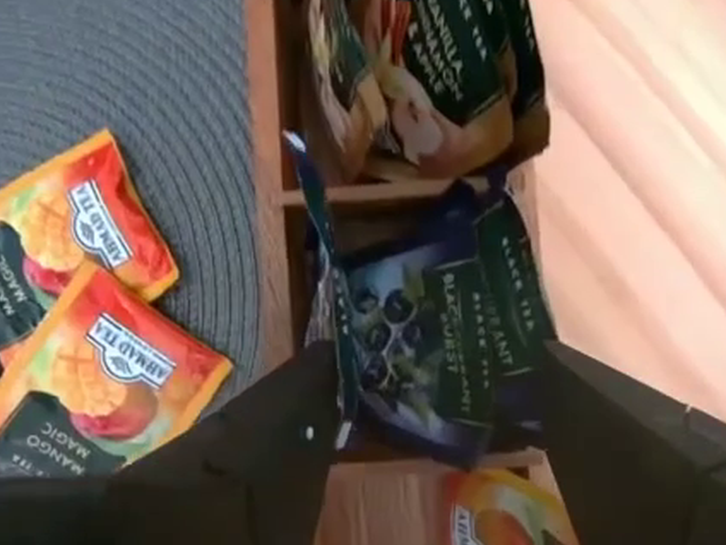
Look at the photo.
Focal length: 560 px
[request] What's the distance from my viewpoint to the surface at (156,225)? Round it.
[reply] approx. 21 cm
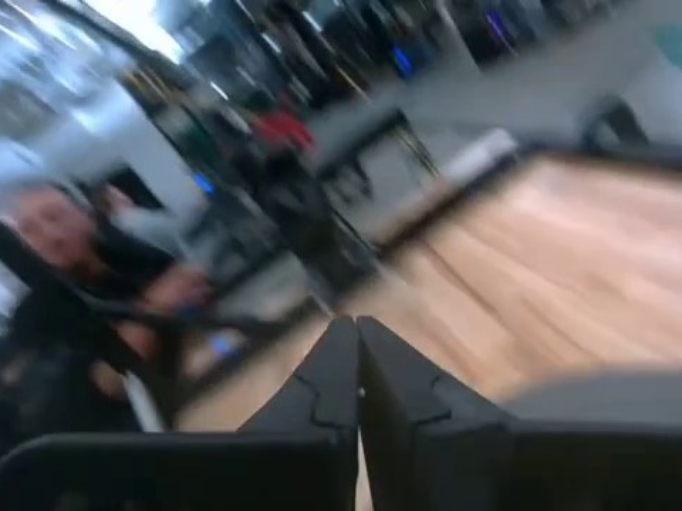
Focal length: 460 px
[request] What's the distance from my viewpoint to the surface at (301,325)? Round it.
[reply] approx. 75 cm
